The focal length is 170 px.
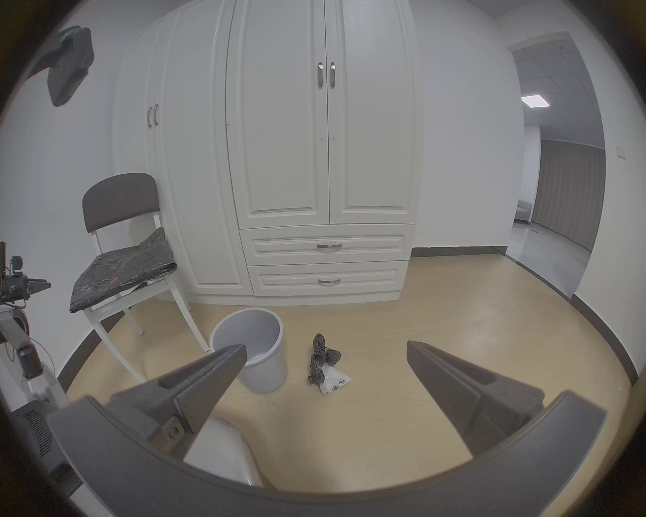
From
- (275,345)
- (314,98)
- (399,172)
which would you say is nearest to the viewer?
(275,345)

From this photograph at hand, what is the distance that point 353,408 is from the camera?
45.3 centimetres

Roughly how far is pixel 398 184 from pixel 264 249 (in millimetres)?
649

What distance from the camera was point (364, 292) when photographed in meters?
0.893

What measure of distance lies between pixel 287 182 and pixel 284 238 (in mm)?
236

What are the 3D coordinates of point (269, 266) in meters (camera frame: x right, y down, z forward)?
(-0.256, 0.035, 0.808)

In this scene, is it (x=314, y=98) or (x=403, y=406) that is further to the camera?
(x=314, y=98)

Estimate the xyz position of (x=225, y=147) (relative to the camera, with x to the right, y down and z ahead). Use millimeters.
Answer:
(-389, -444, 560)

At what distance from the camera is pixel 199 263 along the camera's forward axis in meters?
0.788

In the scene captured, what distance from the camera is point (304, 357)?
64.2 cm

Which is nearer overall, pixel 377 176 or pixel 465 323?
pixel 377 176

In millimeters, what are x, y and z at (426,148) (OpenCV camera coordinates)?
(757, -814, 1030)

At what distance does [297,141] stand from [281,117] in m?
0.113

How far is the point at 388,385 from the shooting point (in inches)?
20.38

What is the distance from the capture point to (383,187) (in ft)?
2.170

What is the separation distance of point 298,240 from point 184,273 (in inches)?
27.17

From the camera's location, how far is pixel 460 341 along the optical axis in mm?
638

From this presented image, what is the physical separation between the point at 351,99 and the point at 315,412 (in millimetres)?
1095

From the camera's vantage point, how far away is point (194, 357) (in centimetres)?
59.5

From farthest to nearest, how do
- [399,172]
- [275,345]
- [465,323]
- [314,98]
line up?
1. [465,323]
2. [399,172]
3. [314,98]
4. [275,345]

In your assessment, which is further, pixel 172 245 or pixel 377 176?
pixel 172 245

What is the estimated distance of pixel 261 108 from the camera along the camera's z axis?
50.4cm

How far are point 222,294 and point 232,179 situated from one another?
607 millimetres
